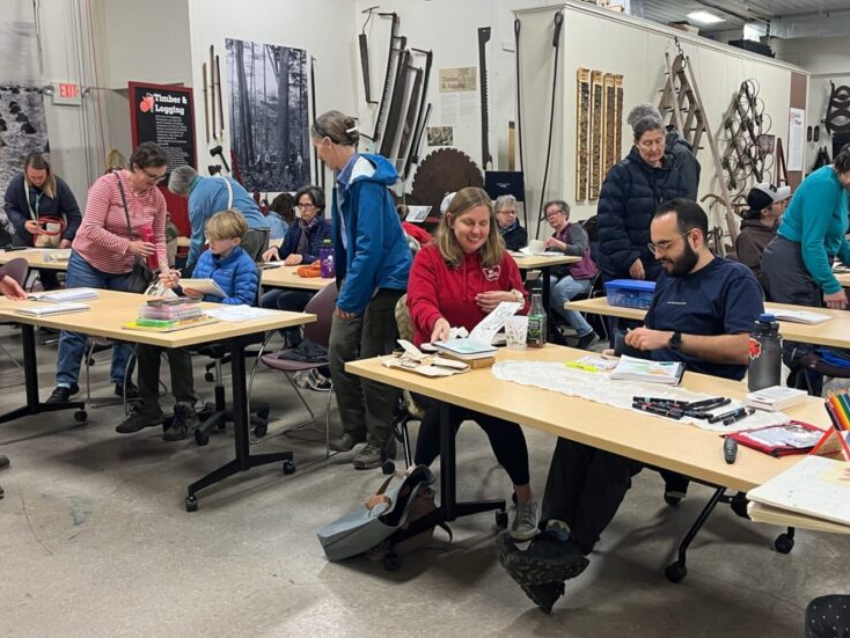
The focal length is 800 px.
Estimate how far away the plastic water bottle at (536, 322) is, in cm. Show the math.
Opposite edges: (539, 290), (536, 347)
Actual size ≈ 22.0 cm
Size in the image = √((539 − 536)² + (347 − 290)²) = 57 px
Distance from the camera = focal length × actual size ÷ size in the image = 800 × 22.0 ÷ 57 = 308.8 cm
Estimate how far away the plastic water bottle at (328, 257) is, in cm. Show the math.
Opposite edges: (326, 237), (327, 278)
Actual size ≈ 26.5 cm
Size in the image = √((327 − 326)² + (278 − 237)²) = 41 px
Distance from the camera = focal length × actual size ÷ size in the image = 800 × 26.5 ÷ 41 = 517.1 cm
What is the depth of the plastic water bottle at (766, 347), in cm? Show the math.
Opposite edges: (766, 312), (763, 389)
Actual size ≈ 23.7 cm
Size in the image = √((766 − 763)² + (389 − 312)²) = 77 px
Distance from the camera = focal length × actual size ÷ size in the image = 800 × 23.7 ÷ 77 = 246.2 cm
